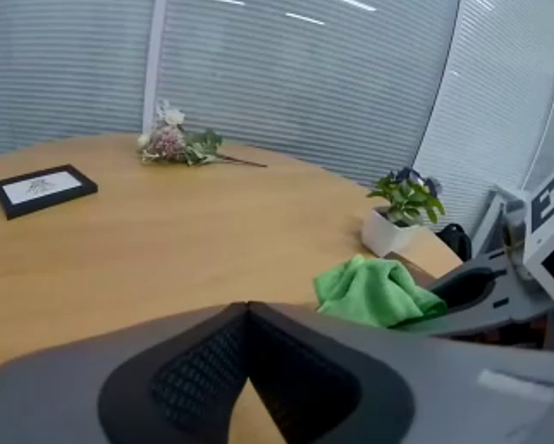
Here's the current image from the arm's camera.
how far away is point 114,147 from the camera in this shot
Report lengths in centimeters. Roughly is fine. 55 cm
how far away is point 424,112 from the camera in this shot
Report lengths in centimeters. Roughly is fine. 97 cm
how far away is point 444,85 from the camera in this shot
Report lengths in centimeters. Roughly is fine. 92 cm
